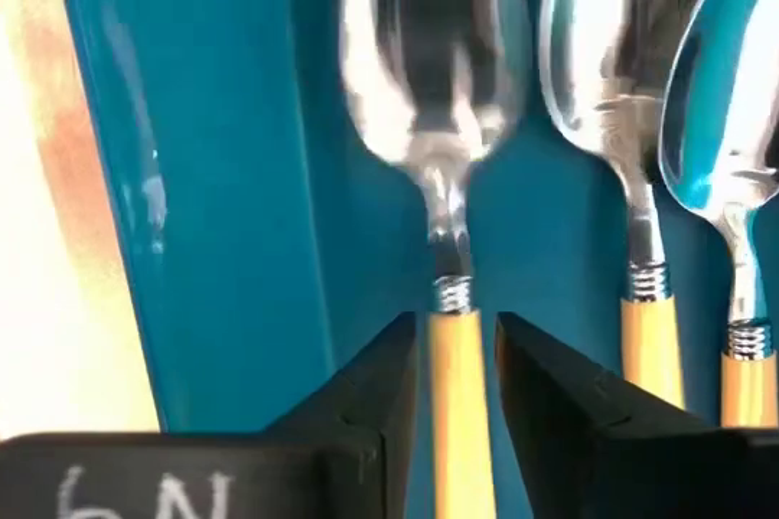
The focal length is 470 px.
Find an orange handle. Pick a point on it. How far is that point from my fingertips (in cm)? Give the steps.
Where the fingertips would meet: pixel (467, 336), depth: about 10.9 cm
Orange handle: pixel (652, 372), depth: about 11.5 cm
Ahead = object depth - fingertip depth = 11.5 - 10.9 = 0.6 cm
Right of the fingertips: about 4.7 cm
Down from the fingertips: about 1.0 cm
Total distance = sqrt(ahead^2 + right^2 + down^2) = sqrt(0.6^2 + 4.7^2 + 1.0^2) = 4.8 cm
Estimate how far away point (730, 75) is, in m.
0.098
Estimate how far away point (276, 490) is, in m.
0.036
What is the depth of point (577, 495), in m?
0.065
